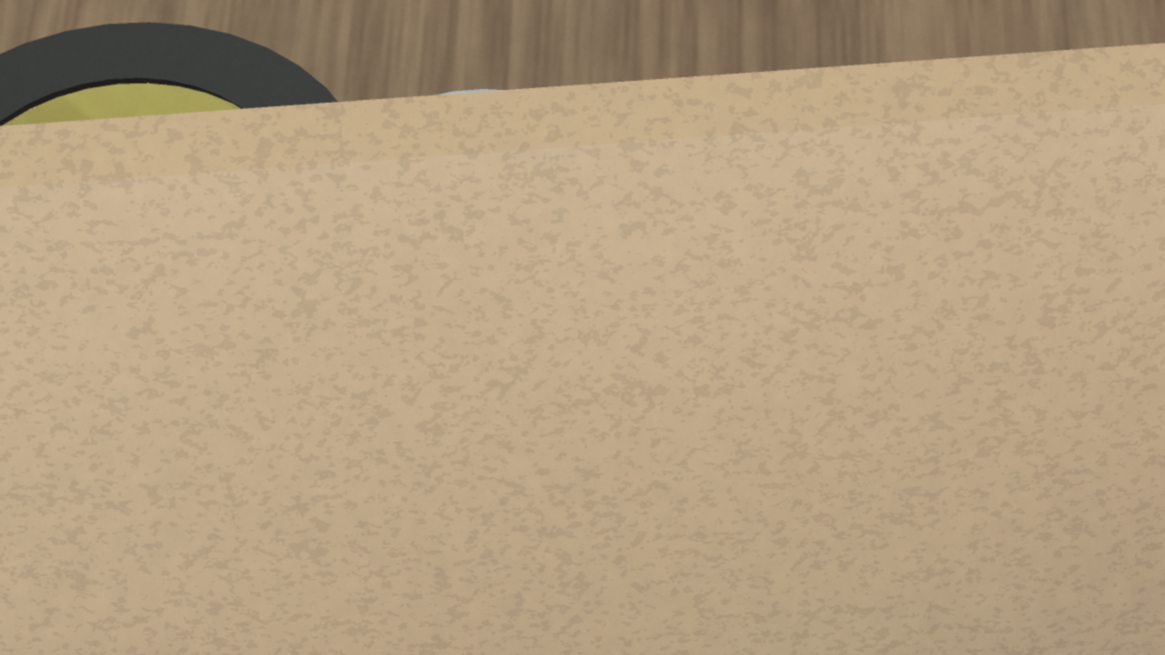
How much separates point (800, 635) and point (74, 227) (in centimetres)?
17.1

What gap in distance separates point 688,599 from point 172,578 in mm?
93

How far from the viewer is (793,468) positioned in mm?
581

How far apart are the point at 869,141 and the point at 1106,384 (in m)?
0.078

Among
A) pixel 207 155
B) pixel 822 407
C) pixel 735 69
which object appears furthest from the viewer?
pixel 735 69

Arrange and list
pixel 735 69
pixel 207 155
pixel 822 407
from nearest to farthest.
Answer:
1. pixel 207 155
2. pixel 822 407
3. pixel 735 69

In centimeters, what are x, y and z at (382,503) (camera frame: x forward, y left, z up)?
(58.0, 3.4, -3.0)

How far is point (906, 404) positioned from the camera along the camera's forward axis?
0.570m

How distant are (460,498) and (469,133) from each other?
8.7cm

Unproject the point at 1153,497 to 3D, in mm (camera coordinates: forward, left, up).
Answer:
(596, -101, -30)

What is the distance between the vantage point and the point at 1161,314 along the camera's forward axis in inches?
21.94

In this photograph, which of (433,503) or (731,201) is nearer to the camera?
(731,201)

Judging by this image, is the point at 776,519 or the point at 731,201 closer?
the point at 731,201

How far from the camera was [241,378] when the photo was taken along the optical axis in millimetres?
551

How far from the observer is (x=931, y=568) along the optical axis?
1.994 feet

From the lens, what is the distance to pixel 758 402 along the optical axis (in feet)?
1.859

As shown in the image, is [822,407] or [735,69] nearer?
[822,407]

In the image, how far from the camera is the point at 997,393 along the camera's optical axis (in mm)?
570

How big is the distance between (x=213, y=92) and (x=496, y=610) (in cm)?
19.8

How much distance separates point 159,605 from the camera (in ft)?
1.961

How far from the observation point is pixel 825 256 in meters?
0.539

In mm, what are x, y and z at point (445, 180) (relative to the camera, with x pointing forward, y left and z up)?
(518, 21, 23)

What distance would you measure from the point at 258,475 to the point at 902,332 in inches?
4.37
